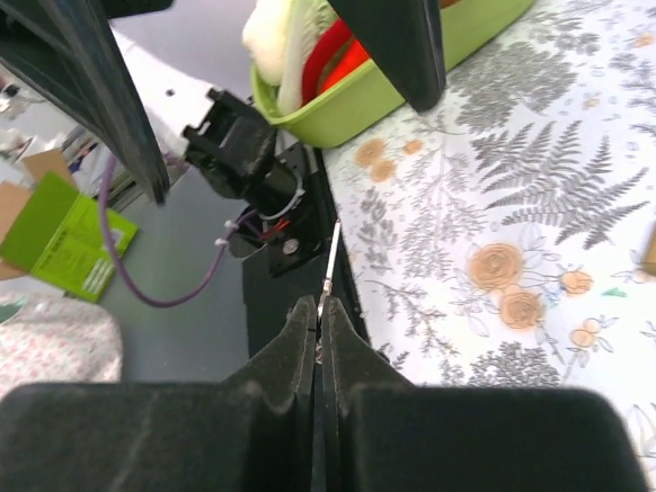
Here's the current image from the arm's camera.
**the depth at the point at (94,15)? In centimeters, please. A rough figure will do. Reply in plain English.**
The photo places the point at (94,15) at a depth of 10 centimeters.

**I need the depth offset of the point at (276,270) relative to the point at (563,194), please. In centimeters, please. A rough figure will do. Reply in plain English.**
Along the viewing axis, the point at (276,270) lies beyond the point at (563,194) by 15 centimeters.

**What's the range from the camera to the point at (70,96)? In centimeters, please. A rough figure will do. Reply in plain English.**
Relative to the camera, the point at (70,96) sits at a depth of 12 centimeters.

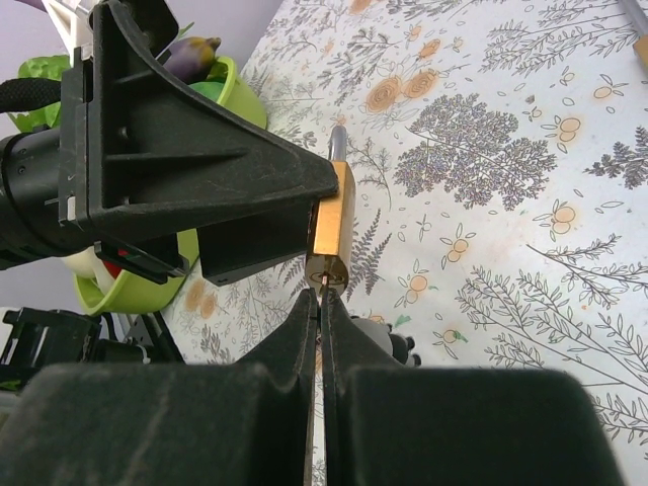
**the depth at the point at (422,240)? In centimeters, please. A rough figure will do. Reply in plain English.**
The photo places the point at (422,240) at a depth of 28 centimeters.

**I need the depth offset of the point at (426,38) relative to the point at (229,269), please. In centimeters, please. A rough figure will do. Reply in plain English.**
Along the viewing axis, the point at (426,38) lies beyond the point at (229,269) by 16 centimeters.

**What's the range from the camera to the point at (290,36)? In centimeters, please. A rough figure will do. Reply in plain English.**
Relative to the camera, the point at (290,36) sits at a depth of 58 centimeters.

